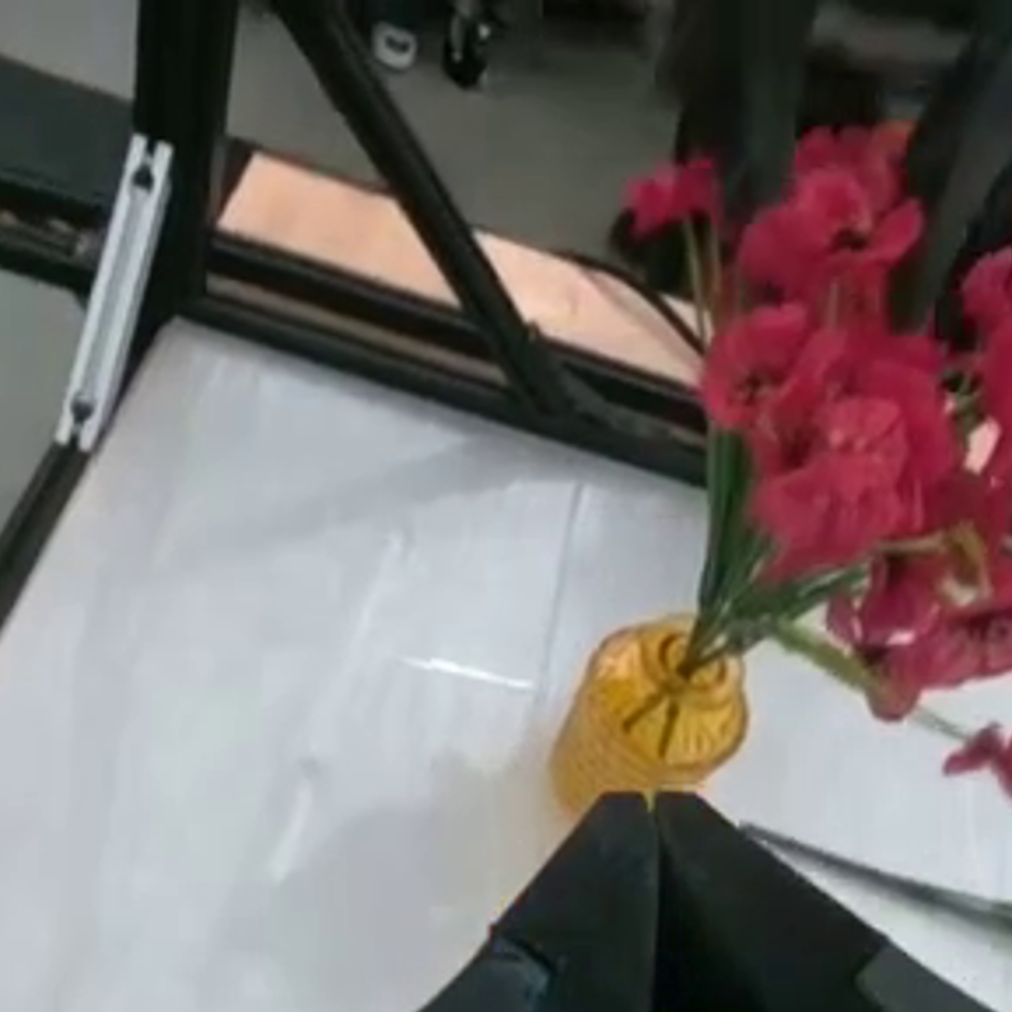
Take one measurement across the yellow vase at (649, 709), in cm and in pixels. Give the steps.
Actual size: about 7.8 cm
Endpoints: (563, 728), (741, 690)
Size in the image = sqrt((741 - 563)^2 + (728 - 690)^2) = 182 px
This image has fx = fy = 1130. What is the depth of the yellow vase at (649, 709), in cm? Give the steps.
Depth = focal length * actual size / size in the image = 1130 * 7.8 / 182 = 48.4 cm
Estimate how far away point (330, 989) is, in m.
0.438
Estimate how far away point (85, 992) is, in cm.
40.9
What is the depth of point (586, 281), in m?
0.763
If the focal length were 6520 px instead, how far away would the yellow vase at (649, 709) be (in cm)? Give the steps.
Depth = focal length * actual size / size in the image = 6520 * 7.8 / 182 = 279.4 cm
